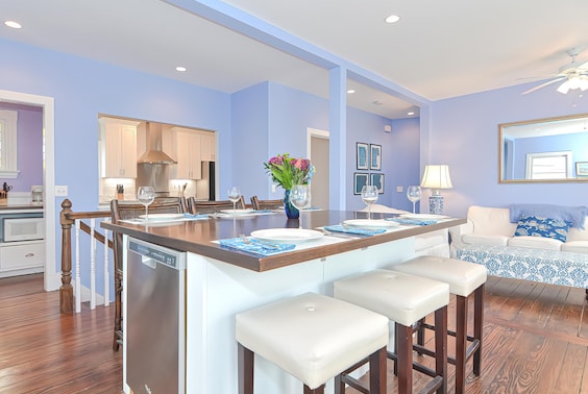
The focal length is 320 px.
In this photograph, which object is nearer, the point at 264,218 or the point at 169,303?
the point at 169,303

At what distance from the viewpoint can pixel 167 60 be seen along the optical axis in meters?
3.65

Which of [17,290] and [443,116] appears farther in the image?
[443,116]

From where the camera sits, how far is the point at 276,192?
4587 millimetres

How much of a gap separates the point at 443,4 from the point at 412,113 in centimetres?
388

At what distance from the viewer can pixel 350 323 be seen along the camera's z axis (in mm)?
1022

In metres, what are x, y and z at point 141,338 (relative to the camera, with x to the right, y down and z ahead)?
(-0.67, 0.62, 1.41)

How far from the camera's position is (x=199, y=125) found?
4.60 meters

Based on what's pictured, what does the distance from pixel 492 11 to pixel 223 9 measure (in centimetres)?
222

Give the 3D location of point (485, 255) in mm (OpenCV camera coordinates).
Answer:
(2023, 621, 3415)

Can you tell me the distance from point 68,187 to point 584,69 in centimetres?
559

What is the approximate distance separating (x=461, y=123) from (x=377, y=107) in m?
1.45

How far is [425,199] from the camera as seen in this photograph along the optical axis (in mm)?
5462

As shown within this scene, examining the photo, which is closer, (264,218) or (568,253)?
(264,218)

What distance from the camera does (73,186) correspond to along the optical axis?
3523 millimetres

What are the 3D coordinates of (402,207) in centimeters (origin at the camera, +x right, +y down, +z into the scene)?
(223, 22, 659)

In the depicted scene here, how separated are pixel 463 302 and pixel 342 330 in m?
0.89

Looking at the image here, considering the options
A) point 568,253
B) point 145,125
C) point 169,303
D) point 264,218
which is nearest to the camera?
point 169,303

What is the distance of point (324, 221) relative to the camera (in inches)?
67.5

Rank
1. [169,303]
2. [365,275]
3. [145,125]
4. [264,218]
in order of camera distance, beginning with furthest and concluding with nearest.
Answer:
[145,125]
[264,218]
[365,275]
[169,303]

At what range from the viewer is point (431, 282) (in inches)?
56.0

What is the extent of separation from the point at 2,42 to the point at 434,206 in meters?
5.62

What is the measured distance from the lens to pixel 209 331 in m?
1.12
